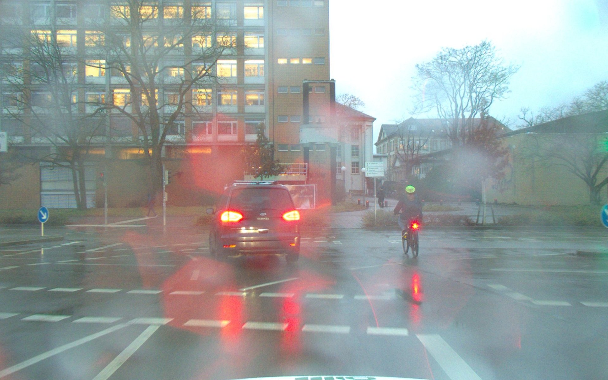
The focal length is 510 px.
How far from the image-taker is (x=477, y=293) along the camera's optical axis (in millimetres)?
7402

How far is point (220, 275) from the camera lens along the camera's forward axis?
10.1 meters

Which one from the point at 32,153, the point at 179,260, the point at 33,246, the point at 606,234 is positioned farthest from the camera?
the point at 32,153

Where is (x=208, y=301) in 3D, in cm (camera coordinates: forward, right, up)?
(1009, -198, -215)

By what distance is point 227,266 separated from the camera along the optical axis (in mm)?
10200

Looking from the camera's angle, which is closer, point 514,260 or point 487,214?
point 514,260

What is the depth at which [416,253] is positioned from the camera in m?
12.4

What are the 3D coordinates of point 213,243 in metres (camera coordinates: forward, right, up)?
(10.12, -1.89, -1.08)

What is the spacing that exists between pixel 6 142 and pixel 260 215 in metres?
13.6

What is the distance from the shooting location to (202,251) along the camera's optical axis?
394 inches

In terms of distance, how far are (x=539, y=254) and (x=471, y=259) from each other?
109 inches

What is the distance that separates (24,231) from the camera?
1765cm

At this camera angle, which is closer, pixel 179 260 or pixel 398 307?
pixel 179 260

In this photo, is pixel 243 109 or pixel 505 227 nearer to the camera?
pixel 505 227

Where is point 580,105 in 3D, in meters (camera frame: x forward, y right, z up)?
(31.74, 16.89, 4.79)

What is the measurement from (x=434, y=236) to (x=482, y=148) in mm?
16360

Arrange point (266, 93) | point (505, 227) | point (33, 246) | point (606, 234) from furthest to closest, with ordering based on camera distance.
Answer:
point (266, 93)
point (505, 227)
point (33, 246)
point (606, 234)

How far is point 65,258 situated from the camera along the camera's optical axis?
1821 centimetres

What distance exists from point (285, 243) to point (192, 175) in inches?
1746

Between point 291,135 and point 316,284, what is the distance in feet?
187

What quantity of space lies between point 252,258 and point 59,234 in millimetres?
10866

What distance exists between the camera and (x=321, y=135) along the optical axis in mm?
45317

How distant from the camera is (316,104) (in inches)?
2638
